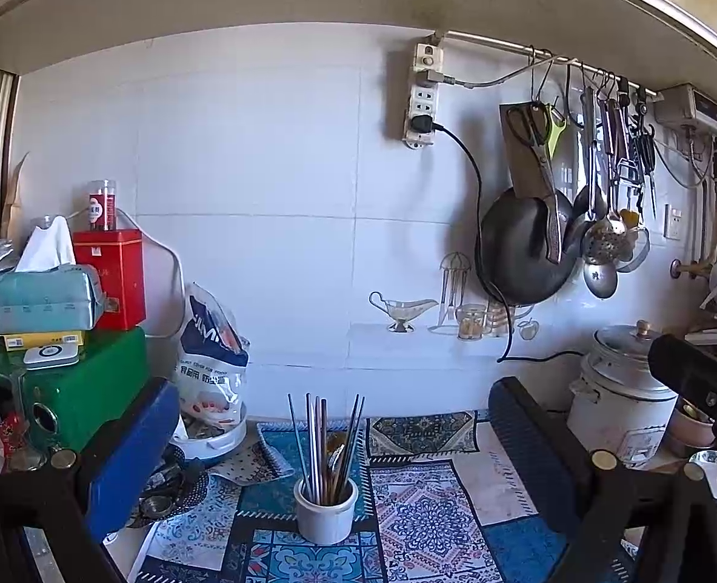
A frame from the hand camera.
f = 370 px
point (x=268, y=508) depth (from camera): 544 mm
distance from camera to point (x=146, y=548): 394 mm
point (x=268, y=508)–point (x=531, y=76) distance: 960 mm
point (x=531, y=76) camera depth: 621 mm
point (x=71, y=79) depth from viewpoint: 559 mm
